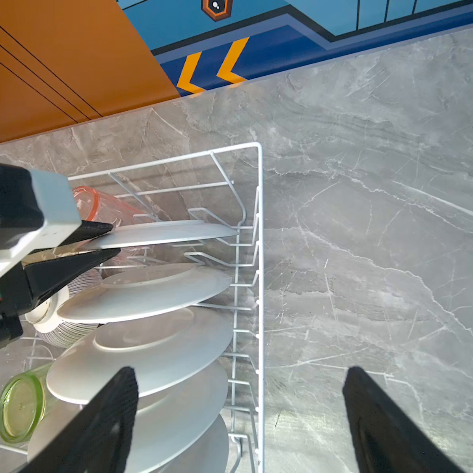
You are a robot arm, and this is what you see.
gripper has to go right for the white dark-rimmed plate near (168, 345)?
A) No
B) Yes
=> A)
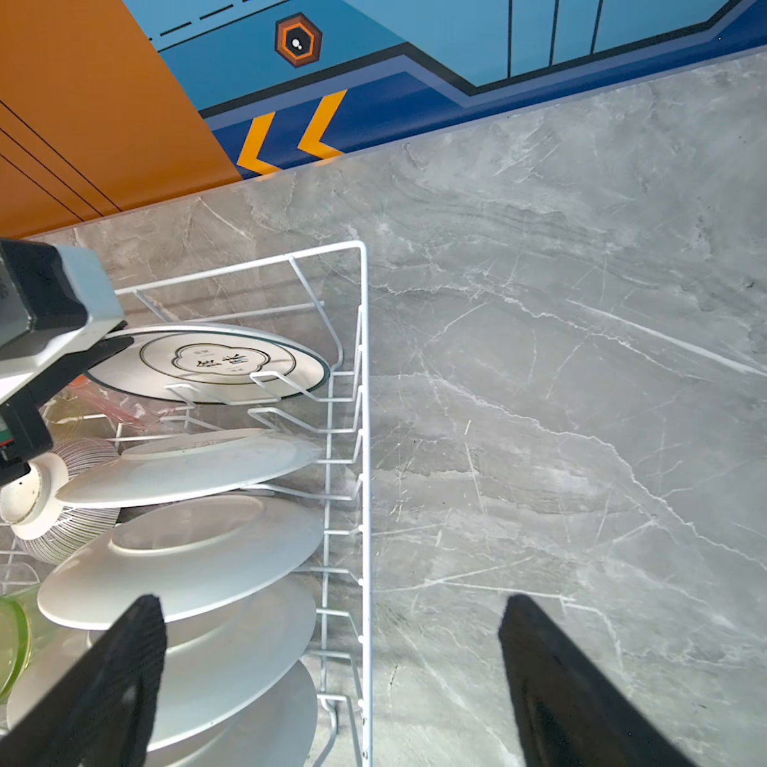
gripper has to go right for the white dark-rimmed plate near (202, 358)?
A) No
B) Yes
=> A)
